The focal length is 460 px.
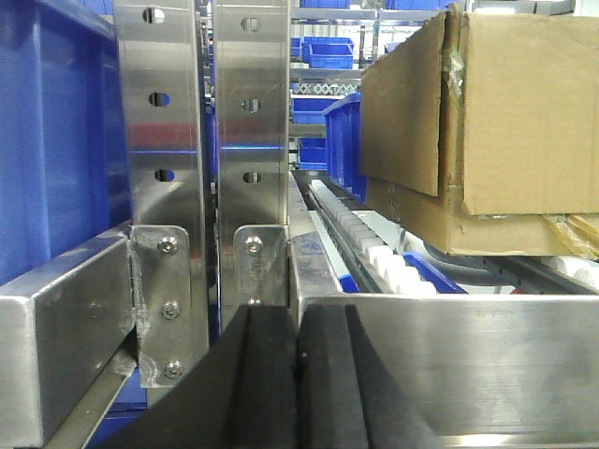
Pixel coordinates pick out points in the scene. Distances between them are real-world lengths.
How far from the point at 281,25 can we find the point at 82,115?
0.476 feet

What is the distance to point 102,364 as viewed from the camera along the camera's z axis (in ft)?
0.957

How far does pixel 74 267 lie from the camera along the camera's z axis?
9.75 inches

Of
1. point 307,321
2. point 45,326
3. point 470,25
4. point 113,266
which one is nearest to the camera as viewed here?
point 307,321

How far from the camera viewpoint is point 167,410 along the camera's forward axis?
0.073 meters

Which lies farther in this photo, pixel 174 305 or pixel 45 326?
pixel 174 305

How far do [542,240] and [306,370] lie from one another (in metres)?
0.384

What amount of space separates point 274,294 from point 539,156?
253 mm

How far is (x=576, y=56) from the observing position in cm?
39.6

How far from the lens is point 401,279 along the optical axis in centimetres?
37.7

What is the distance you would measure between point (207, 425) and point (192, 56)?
0.824 feet

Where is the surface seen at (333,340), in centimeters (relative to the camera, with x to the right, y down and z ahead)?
(0.9, 2.9, 9.5)

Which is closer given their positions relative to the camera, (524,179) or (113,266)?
(113,266)

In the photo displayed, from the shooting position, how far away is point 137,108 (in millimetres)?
296

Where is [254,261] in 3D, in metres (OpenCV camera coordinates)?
(-0.023, 0.042, 0.325)

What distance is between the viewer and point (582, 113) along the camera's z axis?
40.3cm

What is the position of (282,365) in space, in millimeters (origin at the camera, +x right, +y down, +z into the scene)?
(-1, 31, 88)

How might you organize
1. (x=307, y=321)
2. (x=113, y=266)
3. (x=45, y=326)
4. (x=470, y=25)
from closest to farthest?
1. (x=307, y=321)
2. (x=45, y=326)
3. (x=113, y=266)
4. (x=470, y=25)

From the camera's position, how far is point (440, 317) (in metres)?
0.215

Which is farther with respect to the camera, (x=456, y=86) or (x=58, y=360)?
(x=456, y=86)

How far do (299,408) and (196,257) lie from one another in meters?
0.252

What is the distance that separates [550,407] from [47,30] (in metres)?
0.324

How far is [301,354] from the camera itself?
0.093 m
